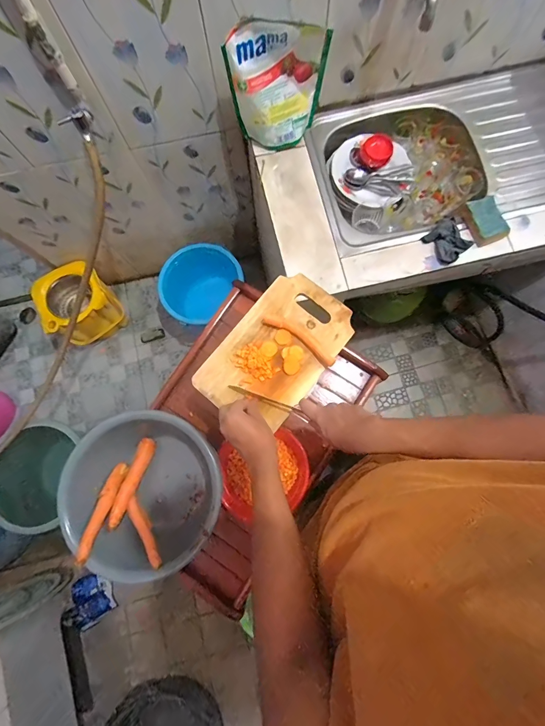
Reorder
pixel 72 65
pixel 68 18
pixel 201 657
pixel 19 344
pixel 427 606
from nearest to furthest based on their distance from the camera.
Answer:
pixel 427 606 → pixel 68 18 → pixel 72 65 → pixel 201 657 → pixel 19 344

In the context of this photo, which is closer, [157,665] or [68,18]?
[68,18]

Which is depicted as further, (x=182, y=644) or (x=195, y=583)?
(x=182, y=644)

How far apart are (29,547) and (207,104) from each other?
1.486 meters

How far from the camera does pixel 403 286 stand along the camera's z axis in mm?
806

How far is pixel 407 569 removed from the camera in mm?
283

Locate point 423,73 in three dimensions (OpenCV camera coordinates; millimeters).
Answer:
(369, -709, 816)

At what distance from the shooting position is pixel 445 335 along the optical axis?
4.668 ft

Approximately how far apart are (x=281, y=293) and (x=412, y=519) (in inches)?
17.65

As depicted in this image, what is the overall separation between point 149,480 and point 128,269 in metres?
0.979

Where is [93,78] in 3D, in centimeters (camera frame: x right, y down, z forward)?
(-36.5, -57.9, 67.7)

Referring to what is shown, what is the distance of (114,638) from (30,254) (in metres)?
1.411

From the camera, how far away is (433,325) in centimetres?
141.6

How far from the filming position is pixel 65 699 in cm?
104.6

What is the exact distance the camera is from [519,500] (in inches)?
9.65

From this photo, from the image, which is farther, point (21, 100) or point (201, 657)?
point (201, 657)

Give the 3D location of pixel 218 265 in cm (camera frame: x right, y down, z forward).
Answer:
(-19.8, -35.4, 121.3)

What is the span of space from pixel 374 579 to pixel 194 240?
125.0 cm

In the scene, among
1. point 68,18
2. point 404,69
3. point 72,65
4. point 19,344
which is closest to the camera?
point 68,18

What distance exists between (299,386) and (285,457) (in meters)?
0.227

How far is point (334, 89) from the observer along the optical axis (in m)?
0.800

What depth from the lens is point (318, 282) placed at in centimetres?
79.5

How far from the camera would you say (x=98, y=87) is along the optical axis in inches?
27.34
